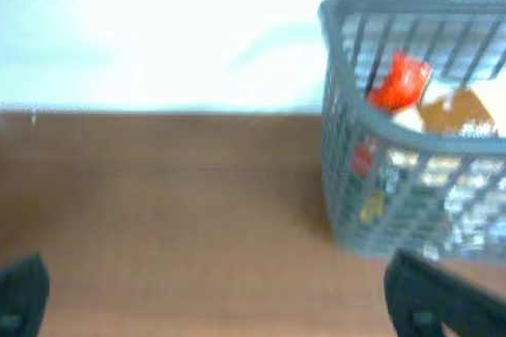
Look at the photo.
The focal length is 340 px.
Q: Determine how far the end effector tips are from the basket near [448, 198]. Give it in m.
A: 0.327
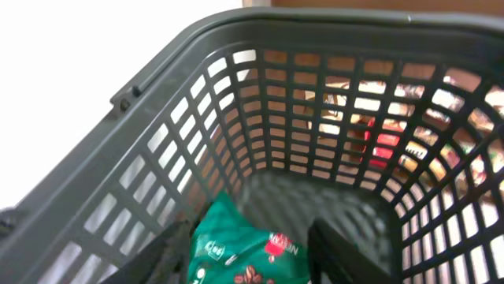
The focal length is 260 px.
Q: Determine how far the end effector tips are from the basket near [205, 131]. Give it in m.
A: 0.210
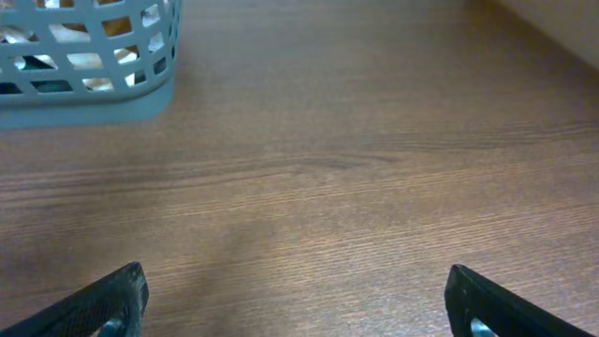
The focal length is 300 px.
Q: Determine how far the end effector tips are from the basket near [51, 95]. Give it in m.
A: 0.274
